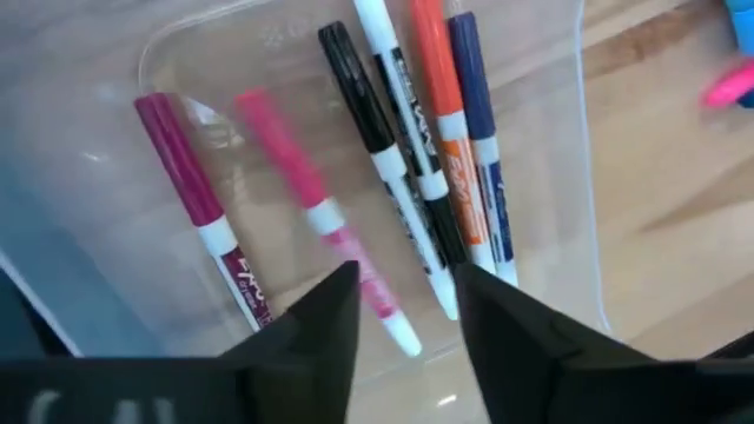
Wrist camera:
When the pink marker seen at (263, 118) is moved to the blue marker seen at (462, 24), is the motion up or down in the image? Up.
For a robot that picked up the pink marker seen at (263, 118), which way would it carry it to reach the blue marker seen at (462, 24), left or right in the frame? Right.
